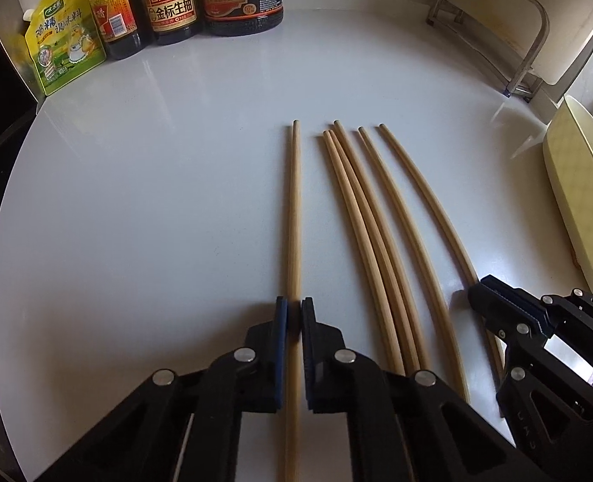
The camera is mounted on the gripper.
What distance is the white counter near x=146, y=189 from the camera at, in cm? roughly 15.1 centimeters
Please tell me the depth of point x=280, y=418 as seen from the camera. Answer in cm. roughly 10.8 centimeters
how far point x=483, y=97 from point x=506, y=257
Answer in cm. roughly 21.6 centimeters
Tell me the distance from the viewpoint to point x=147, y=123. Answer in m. roughly 0.174 meters
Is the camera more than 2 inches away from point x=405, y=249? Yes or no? yes
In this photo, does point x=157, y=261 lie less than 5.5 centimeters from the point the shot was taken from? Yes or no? no
